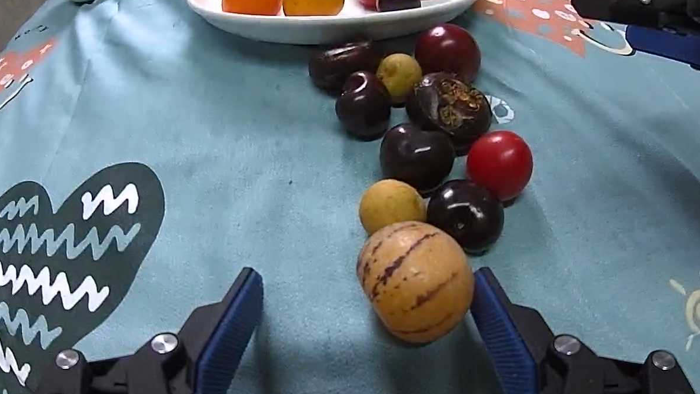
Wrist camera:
1. With a dark bar growing down from the image's top, would the striped yellow melon-like fruit at (415,272) stay uncovered longer than the red fruit at (499,161)?
Yes.
2. Does reaching the red fruit at (499,161) with the camera take a longer move than reaching the striped yellow melon-like fruit at (415,272)?
Yes.
3. If someone viewed this photo upside down, would the red fruit at (499,161) look higher than the striped yellow melon-like fruit at (415,272) to them?
No.
4. If this were one lens of a stereo pair, which would show the smaller disparity between left and right images: the red fruit at (499,161) or the striped yellow melon-like fruit at (415,272)?
The red fruit.
